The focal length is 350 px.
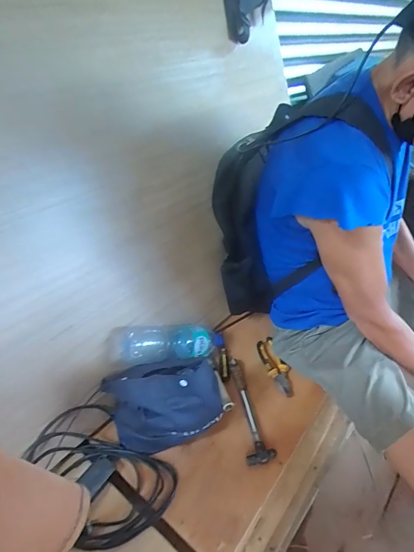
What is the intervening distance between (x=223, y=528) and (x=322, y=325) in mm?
422

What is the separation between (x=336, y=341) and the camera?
735 mm

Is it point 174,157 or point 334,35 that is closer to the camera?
point 174,157

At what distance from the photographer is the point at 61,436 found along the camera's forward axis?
641mm

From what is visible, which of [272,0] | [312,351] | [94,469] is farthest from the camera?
[272,0]

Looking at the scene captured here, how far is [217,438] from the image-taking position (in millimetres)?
702

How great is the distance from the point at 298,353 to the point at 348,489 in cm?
44.4

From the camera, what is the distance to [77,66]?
63.0 centimetres

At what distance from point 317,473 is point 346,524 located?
0.20m

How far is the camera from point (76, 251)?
2.131 ft

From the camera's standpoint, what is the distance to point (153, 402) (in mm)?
587

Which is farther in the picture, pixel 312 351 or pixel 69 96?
pixel 312 351

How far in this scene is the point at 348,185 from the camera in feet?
1.73

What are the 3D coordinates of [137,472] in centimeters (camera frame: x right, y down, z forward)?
(-13.0, 36.6, 64.6)

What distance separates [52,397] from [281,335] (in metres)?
0.50

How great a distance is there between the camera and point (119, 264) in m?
0.71

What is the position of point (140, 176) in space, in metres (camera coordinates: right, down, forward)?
(-0.143, -0.214, 0.747)

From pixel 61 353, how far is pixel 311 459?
1.899 feet

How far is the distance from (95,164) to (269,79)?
25.52 inches

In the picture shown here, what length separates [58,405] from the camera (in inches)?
25.17

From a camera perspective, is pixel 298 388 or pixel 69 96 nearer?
pixel 69 96

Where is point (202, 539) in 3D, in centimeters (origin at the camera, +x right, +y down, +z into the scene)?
(-0.7, 43.6, 57.2)

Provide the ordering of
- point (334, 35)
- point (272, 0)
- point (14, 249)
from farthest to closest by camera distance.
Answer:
point (334, 35) → point (272, 0) → point (14, 249)
